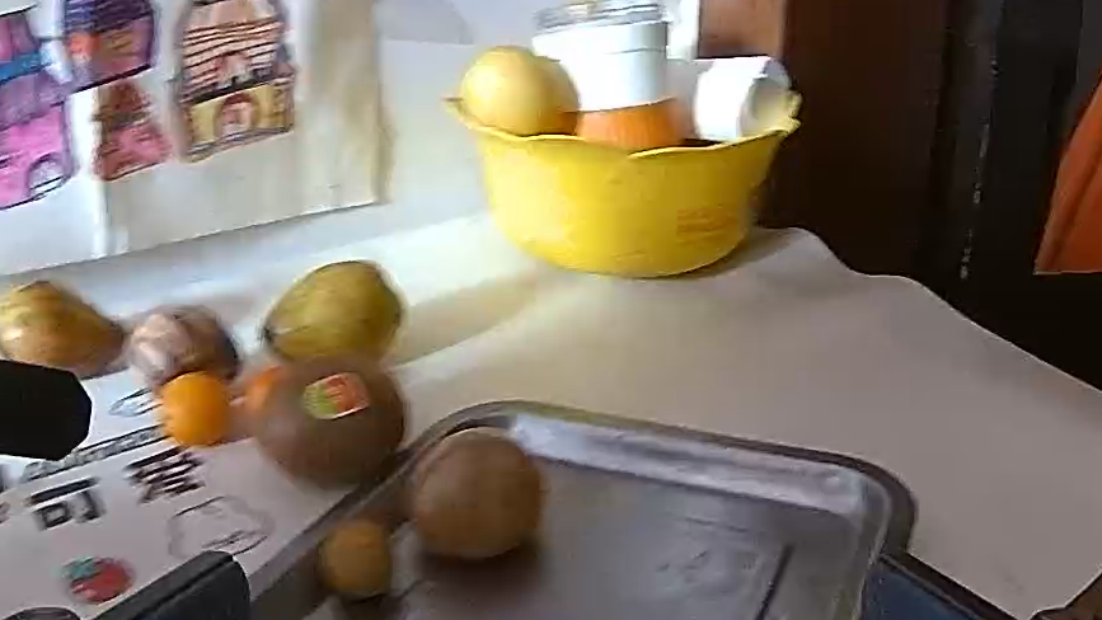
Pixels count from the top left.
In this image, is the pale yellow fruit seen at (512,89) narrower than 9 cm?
yes
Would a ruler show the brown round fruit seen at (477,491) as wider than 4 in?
no
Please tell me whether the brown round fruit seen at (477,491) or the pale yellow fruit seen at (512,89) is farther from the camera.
the pale yellow fruit
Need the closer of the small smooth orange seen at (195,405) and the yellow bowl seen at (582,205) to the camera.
the small smooth orange
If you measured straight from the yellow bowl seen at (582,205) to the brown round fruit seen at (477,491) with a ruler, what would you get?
0.239 m
